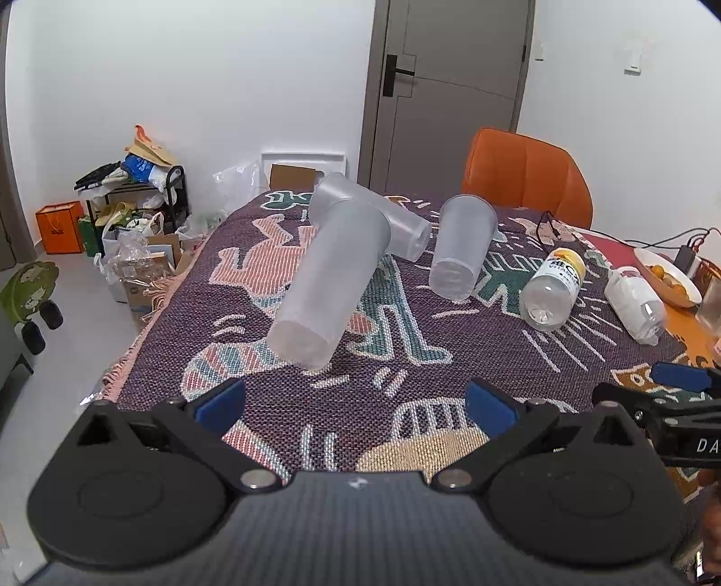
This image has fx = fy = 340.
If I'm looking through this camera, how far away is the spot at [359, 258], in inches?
Approximately 12.1 inches.
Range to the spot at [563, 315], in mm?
Approximately 313 millimeters.
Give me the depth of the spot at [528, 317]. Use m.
Approximately 0.329 meters.
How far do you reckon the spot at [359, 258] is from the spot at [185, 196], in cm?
Approximately 173.3 centimeters.
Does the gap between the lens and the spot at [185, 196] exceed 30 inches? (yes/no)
Yes.
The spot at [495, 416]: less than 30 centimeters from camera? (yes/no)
Yes.
